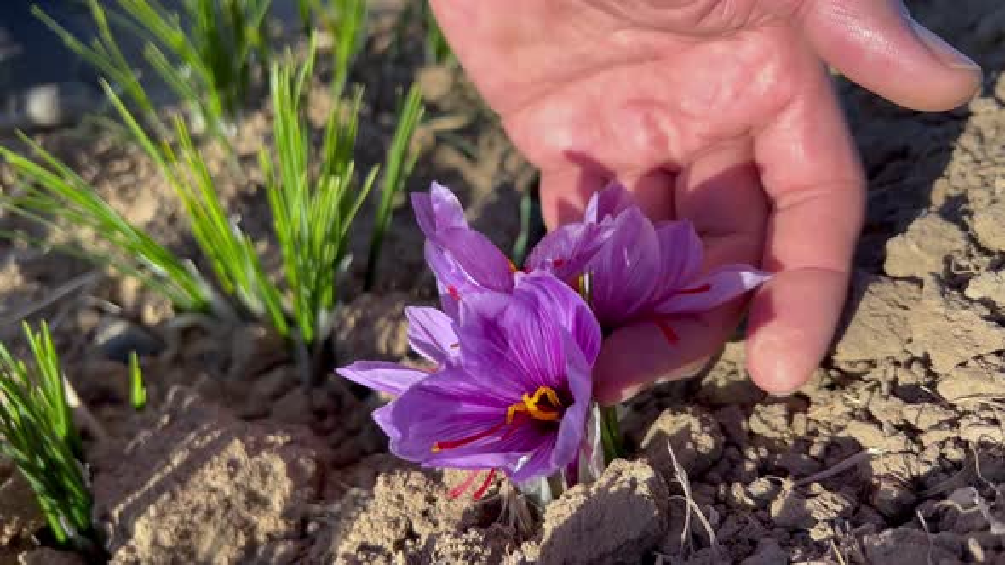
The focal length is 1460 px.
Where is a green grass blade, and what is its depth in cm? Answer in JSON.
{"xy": [394, 174], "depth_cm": 41.2}
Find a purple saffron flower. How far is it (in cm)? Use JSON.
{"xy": [494, 382], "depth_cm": 31.9}
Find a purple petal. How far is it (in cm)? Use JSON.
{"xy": [457, 424], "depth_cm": 31.9}
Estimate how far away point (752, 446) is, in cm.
34.9
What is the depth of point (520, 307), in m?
0.313
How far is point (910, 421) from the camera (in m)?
0.340
